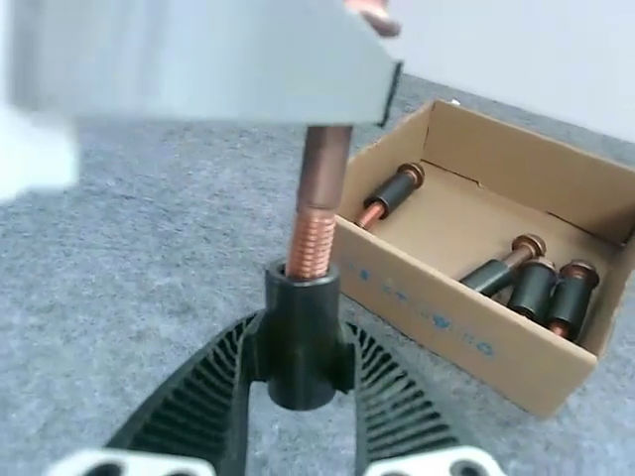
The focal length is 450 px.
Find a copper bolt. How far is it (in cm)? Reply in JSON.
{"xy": [528, 247], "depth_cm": 26.6}
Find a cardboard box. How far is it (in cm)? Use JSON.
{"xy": [501, 182], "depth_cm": 31.9}
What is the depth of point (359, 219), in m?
0.283
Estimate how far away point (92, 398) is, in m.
0.206
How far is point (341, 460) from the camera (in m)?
0.190
